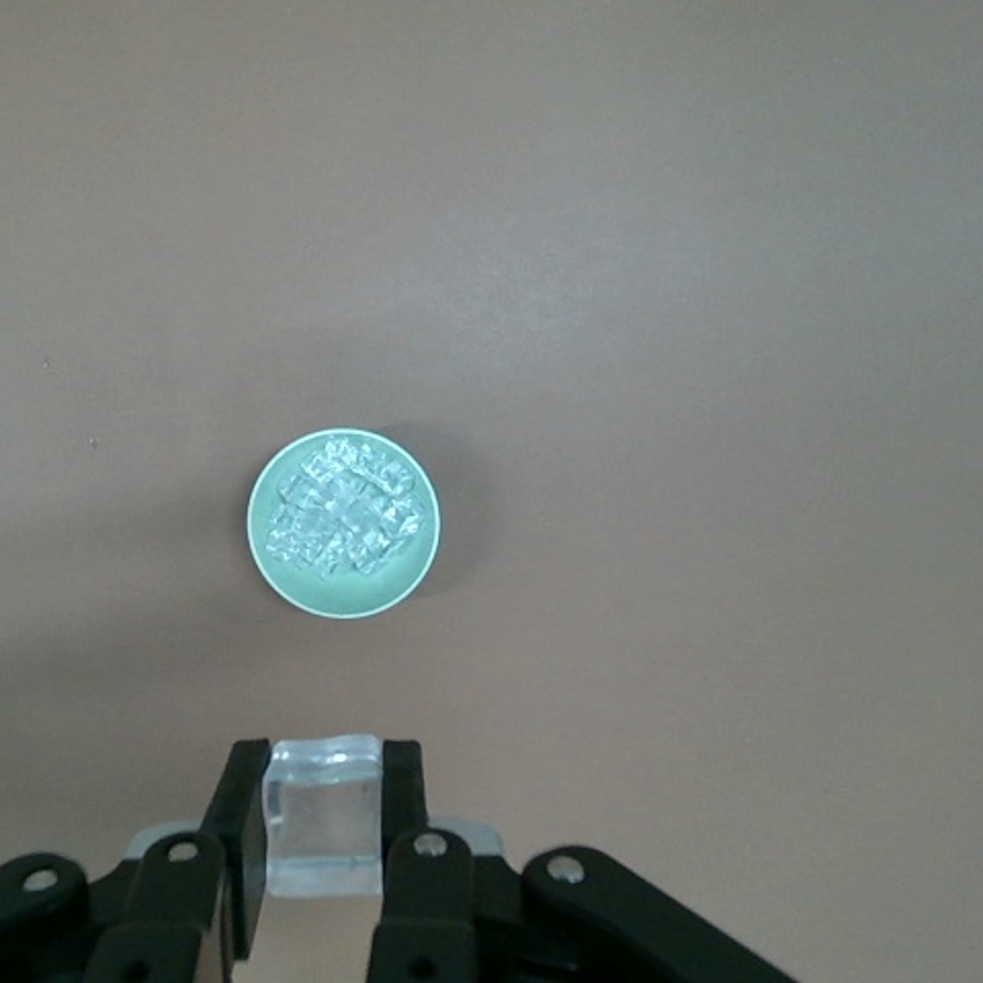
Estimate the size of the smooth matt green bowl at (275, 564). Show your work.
Physical span ≈ 13.5 cm
Opposite edges: (248, 523), (441, 523)
Span in pixels = 441 - 248 = 193 px
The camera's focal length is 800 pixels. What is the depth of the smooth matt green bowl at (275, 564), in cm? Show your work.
Distance from the camera = focal length · physical span / span in pixels = 800 · 13.5 / 193 = 56.0 cm
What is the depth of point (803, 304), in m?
0.58
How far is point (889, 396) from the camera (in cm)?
58.3
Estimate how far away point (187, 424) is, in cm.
59.8
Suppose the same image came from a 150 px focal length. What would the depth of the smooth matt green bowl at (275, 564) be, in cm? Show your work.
Distance from the camera = focal length · physical span / span in pixels = 150 · 13.5 / 193 = 10.5 cm
